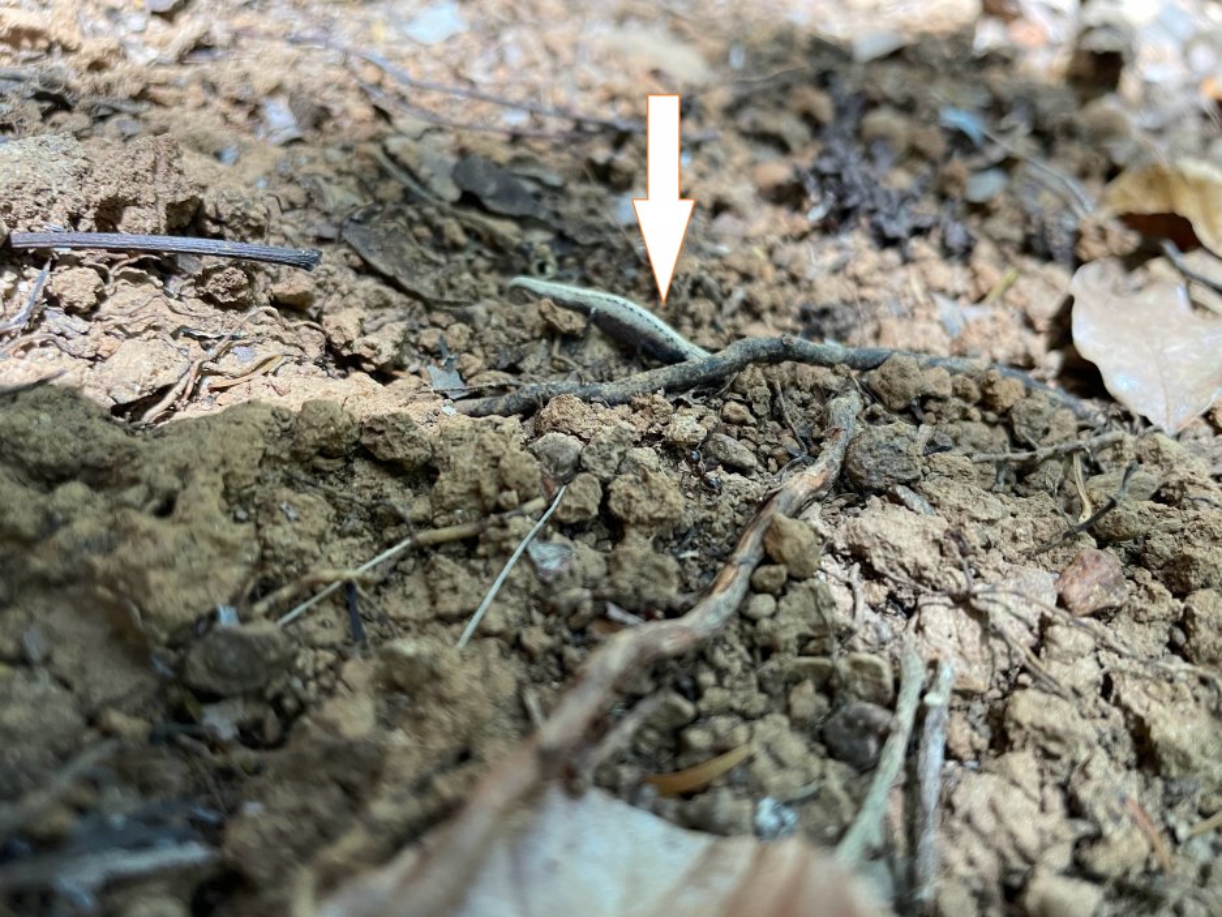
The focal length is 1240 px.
Of the two, the small stone near (238, 659) and the tiny chameleon, the farther is the tiny chameleon.
Of the two, the thin dry stick near (744, 360) and point (918, 678), the farther is the thin dry stick near (744, 360).
Of the two, point (527, 283) and point (373, 749), the farther is point (527, 283).
